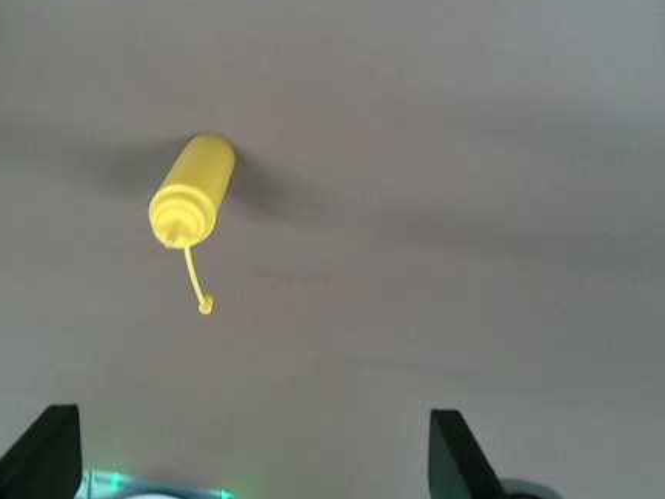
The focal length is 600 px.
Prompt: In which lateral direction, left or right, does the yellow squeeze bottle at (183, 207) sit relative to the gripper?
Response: Left.

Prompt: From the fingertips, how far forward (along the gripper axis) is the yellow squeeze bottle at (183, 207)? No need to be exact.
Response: 10 inches.

